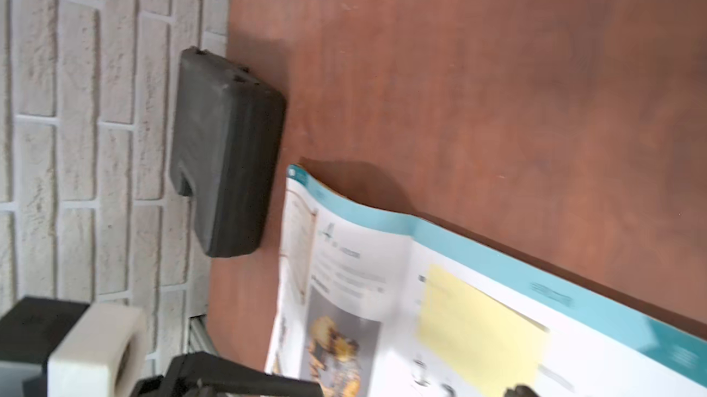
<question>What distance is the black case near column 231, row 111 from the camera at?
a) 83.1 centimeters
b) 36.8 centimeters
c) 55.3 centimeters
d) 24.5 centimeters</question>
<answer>b)</answer>
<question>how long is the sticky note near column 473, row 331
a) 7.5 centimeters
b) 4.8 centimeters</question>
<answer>a)</answer>
